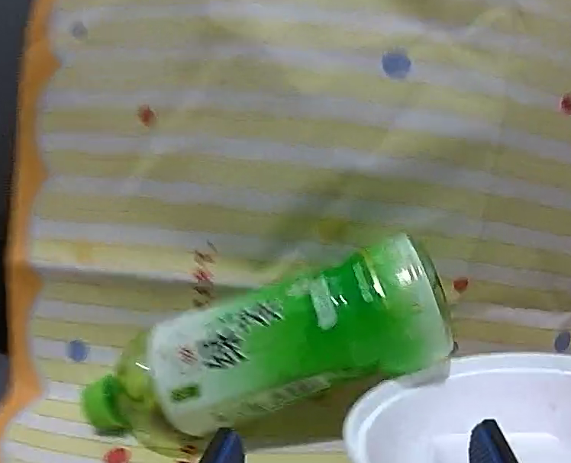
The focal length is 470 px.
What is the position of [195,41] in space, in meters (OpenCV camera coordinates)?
(-0.055, -0.112, 0.258)

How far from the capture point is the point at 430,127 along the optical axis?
24.1 centimetres

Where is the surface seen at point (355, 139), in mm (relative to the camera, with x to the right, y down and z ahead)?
(36, -50, 249)

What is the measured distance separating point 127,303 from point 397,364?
0.563ft

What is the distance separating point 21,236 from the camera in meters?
0.29

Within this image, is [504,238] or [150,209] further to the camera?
[150,209]

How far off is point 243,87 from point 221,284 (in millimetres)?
114

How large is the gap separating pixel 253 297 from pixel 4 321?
0.763ft

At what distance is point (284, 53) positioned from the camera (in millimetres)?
250

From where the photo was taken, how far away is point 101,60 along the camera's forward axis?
267mm

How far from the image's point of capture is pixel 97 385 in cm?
23.9

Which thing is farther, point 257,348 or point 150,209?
point 150,209

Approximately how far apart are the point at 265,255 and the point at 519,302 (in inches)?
6.27

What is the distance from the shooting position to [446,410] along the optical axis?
0.702 ft

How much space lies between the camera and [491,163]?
9.42 inches

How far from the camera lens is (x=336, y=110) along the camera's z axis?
249mm

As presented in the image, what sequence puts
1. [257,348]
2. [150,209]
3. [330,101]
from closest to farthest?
[257,348] → [330,101] → [150,209]

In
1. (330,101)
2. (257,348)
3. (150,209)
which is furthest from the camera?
(150,209)

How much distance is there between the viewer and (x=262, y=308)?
8.91 inches

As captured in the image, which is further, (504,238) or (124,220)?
(124,220)

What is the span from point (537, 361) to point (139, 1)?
312mm

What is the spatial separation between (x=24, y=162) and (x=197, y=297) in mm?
154

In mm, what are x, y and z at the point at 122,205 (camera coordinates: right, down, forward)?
(-100, -19, 279)
